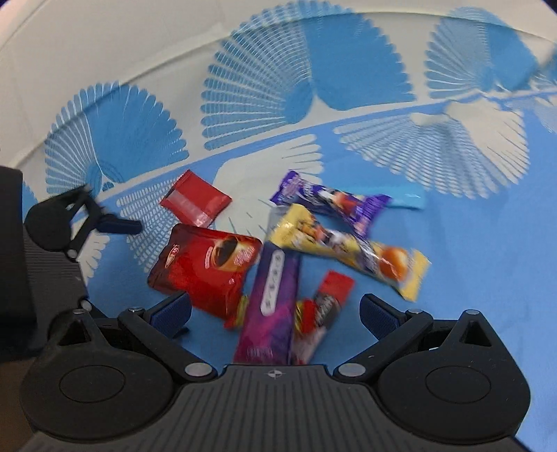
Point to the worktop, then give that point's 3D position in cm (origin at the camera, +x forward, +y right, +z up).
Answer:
[469, 243], at (17.1, 16.0, -0.8)

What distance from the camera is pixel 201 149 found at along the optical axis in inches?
11.71

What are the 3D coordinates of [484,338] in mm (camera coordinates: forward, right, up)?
(61, 70, -35)

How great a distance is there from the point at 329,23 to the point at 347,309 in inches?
11.96

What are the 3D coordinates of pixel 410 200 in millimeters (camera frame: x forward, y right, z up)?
(210, 120, 30)

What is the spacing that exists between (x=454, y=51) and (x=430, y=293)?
33.5 cm

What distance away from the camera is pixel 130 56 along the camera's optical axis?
223mm

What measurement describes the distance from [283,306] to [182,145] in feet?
0.761

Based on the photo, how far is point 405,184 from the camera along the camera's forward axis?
0.729ft

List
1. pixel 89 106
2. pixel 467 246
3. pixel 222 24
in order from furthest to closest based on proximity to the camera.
pixel 89 106 → pixel 222 24 → pixel 467 246

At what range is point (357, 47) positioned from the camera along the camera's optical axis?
0.242 metres

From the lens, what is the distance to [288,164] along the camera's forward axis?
27.7 cm

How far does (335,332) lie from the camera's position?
0.173 m

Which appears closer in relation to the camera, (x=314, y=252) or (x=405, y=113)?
(x=314, y=252)

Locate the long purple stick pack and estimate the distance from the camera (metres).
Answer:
(272,306), 0.176 metres

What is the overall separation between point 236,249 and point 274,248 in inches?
1.61

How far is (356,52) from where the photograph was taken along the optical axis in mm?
246

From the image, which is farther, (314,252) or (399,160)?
(399,160)

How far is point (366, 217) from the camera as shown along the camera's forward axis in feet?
0.592
